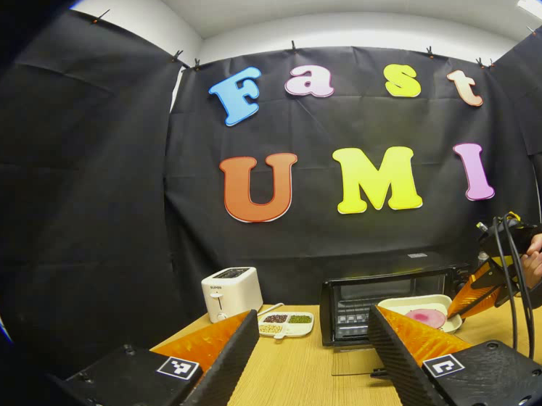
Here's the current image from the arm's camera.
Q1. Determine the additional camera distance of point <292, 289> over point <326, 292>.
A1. The depth of point <292, 289> minus the depth of point <326, 292> comes out to 383 millimeters.

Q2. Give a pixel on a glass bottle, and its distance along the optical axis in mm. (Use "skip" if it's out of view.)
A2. skip

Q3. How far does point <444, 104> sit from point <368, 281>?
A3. Point <368, 281> and point <444, 104> sit about 967 millimeters from each other.

